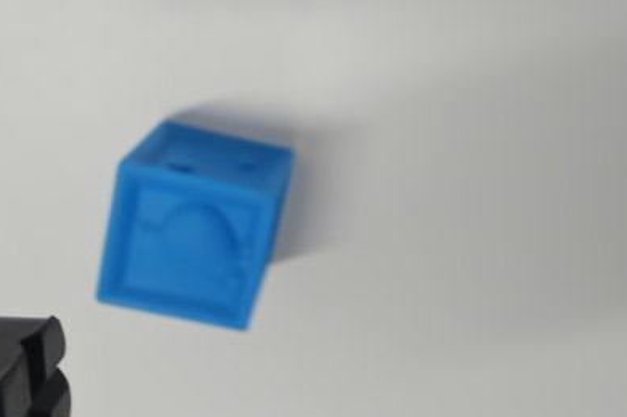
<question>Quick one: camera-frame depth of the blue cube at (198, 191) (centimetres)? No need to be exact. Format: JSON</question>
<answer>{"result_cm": 27}</answer>
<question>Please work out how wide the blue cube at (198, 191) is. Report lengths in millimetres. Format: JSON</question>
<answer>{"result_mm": 54}</answer>
